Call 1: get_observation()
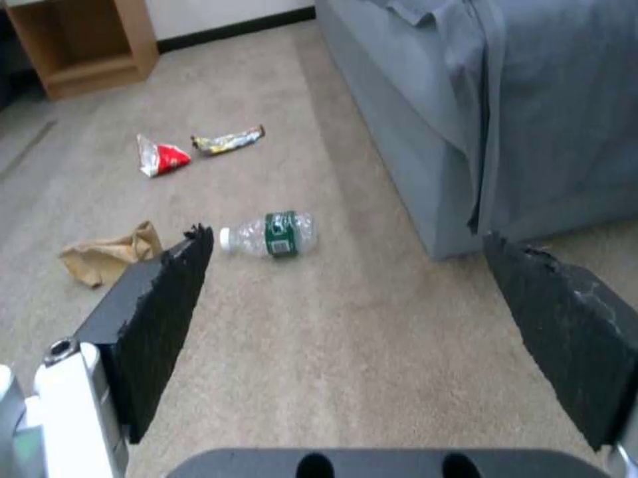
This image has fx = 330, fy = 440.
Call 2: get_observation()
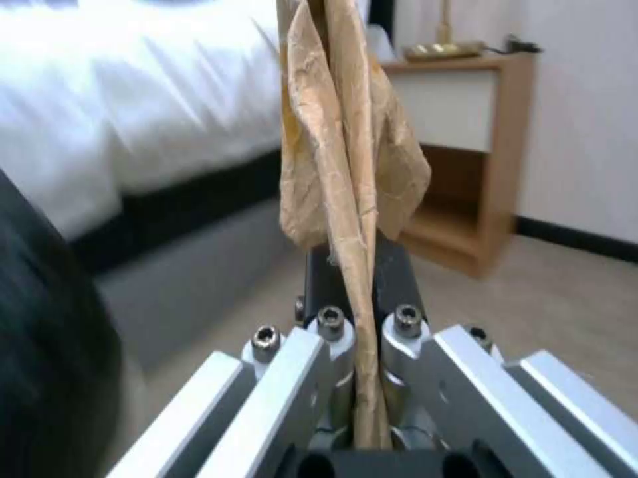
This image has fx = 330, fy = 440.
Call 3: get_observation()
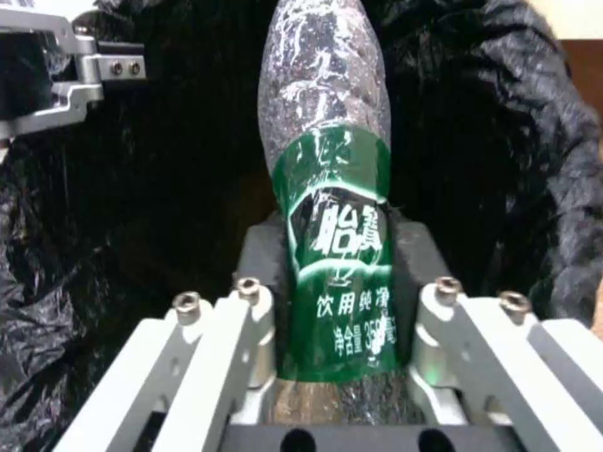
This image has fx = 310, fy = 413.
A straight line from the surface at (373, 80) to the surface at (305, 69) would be twenty-seven millimetres long.
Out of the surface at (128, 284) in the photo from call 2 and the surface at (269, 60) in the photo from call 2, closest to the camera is the surface at (128, 284) in the photo from call 2.
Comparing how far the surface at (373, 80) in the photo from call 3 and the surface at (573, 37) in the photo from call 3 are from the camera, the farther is the surface at (573, 37) in the photo from call 3.
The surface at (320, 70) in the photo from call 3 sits one hundred sixteen millimetres from the camera.
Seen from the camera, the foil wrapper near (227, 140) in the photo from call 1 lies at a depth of nine hundred sixteen millimetres.
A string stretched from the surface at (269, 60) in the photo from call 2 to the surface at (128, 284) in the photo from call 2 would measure four hundred seventy-seven millimetres.
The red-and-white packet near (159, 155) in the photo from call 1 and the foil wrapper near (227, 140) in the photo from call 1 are one hundred seventy-nine millimetres apart.
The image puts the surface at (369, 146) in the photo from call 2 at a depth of one hundred thirteen millimetres.
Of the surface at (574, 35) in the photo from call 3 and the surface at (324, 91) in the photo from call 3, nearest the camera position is the surface at (324, 91) in the photo from call 3.
